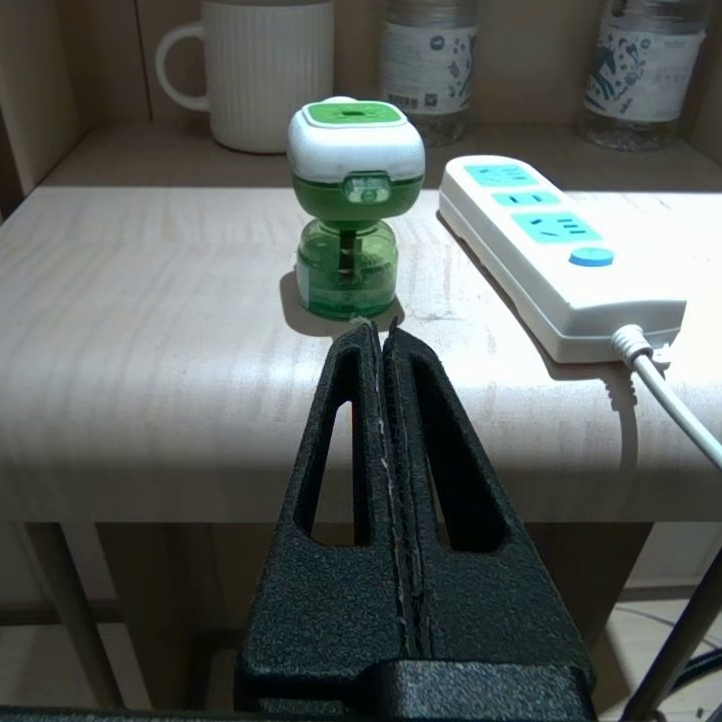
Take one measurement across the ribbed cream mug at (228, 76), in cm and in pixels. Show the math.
Physical span ≈ 12.3 cm
Endpoints: (157, 76), (332, 76)
Span in the image = 332 − 157 = 175 px
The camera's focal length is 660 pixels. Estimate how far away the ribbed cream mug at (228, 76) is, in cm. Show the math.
Distance = focal length × physical span / span in the image = 660 × 12.3 / 175 = 46.4 cm
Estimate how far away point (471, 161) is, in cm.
37.1
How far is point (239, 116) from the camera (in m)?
0.46
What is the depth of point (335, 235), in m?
0.27
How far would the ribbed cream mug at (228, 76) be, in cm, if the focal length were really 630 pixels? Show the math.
Distance = focal length × physical span / span in the image = 630 × 12.3 / 175 = 44.3 cm
